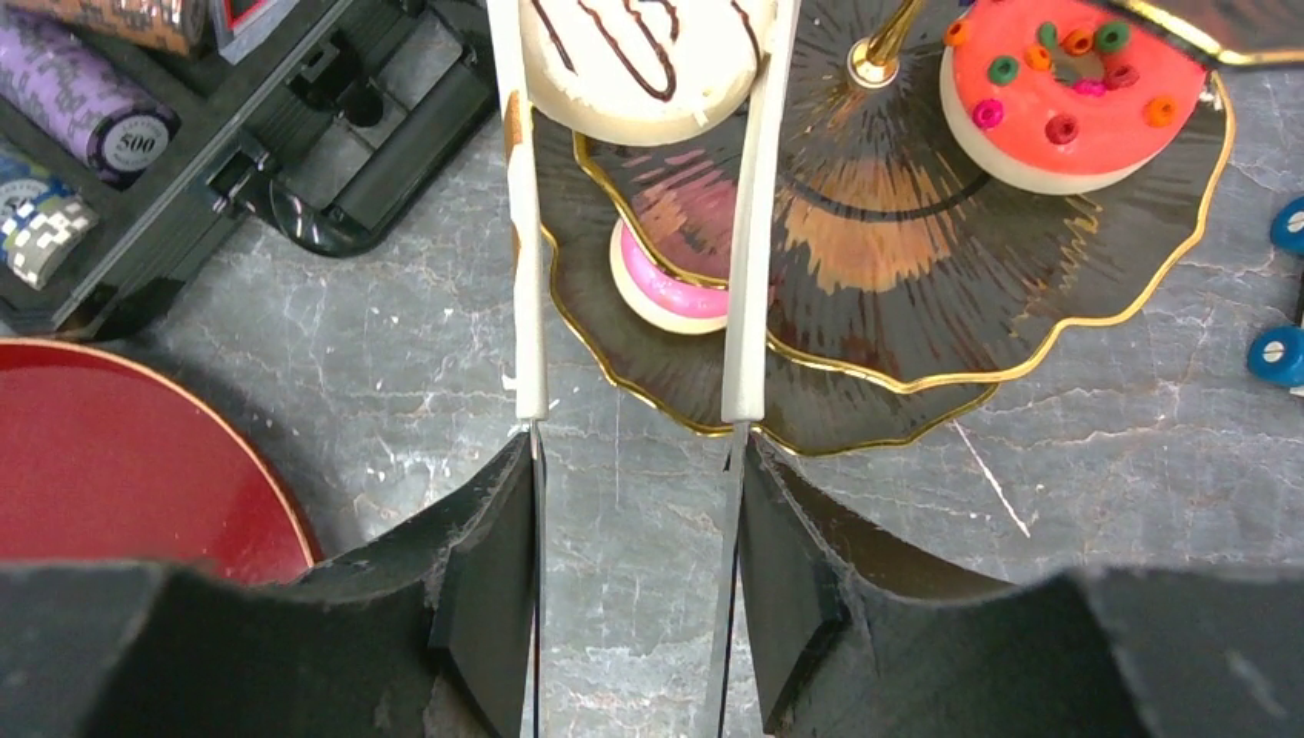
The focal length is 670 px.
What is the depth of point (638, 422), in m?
0.317
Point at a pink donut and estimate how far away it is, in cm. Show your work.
Location: (1057, 137)
Endpoints: (945, 41), (1162, 149)
Size in the image = sqrt((1162 - 945)^2 + (149 - 41)^2) = 242 px
Actual size: about 6.5 cm
Depth = focal length * actual size / size in the image = 670 * 6.5 / 242 = 18.0 cm
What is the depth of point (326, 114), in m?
0.308
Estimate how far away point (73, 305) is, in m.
0.272
